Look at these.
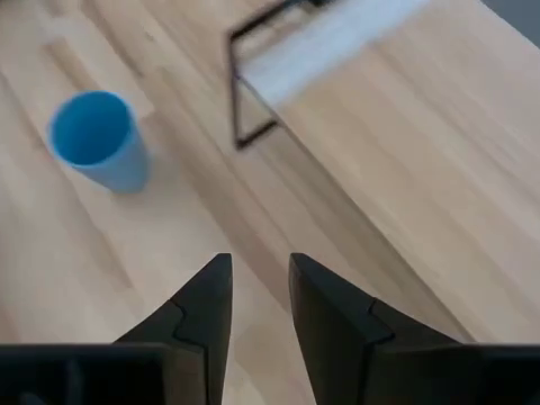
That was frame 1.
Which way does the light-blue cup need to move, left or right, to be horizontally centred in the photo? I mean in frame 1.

right

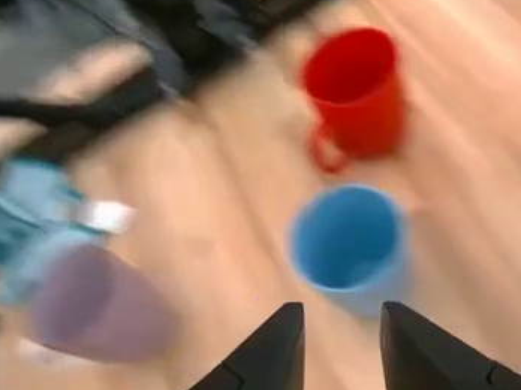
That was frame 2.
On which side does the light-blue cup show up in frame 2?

right

